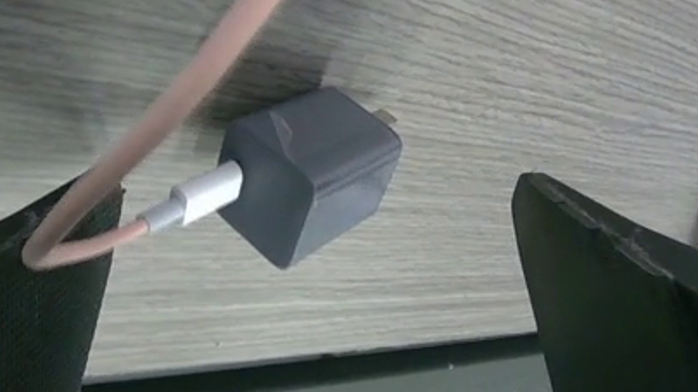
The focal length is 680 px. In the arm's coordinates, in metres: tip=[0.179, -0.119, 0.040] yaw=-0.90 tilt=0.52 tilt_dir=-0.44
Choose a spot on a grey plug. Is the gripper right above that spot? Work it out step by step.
Grey plug: pixel (315, 158)
Spot straight below the gripper: (323, 180)
Error right in the image: about 0.000 m
Error up in the image: about 0.004 m
Image right, in the arm's axes = (cos(yaw), sin(yaw)) = (cos(-0.90), sin(-0.90)) = (0.622, -0.783)
Image up, in the arm's axes = (-sin(yaw), cos(yaw)) = (0.783, 0.622)
Move = error right * image right + error up * image up = 0.000 * (0.622, -0.783) + 0.004 * (0.783, 0.622) = (0.003, 0.002) m
Target = tip + move = (0.179, -0.119) + (0.003, 0.002) = (0.182, -0.117) m
Distance to move = sqrt(0.003^2 + 0.002^2) = 0.004 m
Lined up (within 0.02 m)? 0.004 < 0.02, so yes
